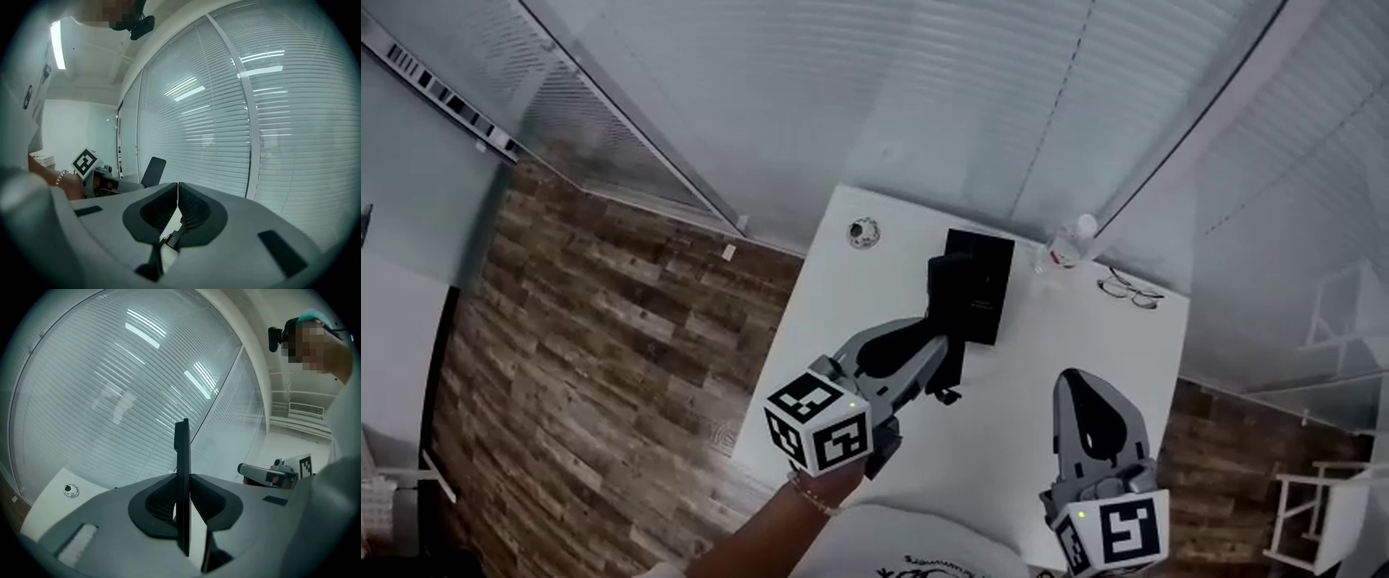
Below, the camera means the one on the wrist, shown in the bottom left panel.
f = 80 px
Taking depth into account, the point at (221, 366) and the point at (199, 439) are 56.6 centimeters apart.
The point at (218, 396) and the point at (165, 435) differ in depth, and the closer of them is the point at (165, 435).
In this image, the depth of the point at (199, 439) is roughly 51.6 centimeters.
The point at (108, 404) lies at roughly 25.6 centimeters from the camera.
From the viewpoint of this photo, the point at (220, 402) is 54.7 centimeters away.
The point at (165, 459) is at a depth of 43.8 centimeters.
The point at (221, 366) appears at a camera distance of 49.9 centimeters.
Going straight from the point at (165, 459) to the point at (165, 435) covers 13.0 centimeters.
